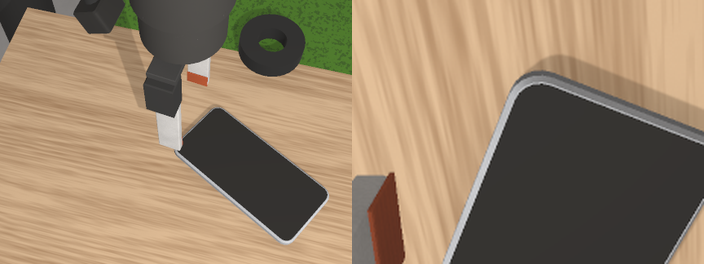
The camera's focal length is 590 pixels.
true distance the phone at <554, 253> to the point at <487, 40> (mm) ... 75
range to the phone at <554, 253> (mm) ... 197
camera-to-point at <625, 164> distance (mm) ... 182
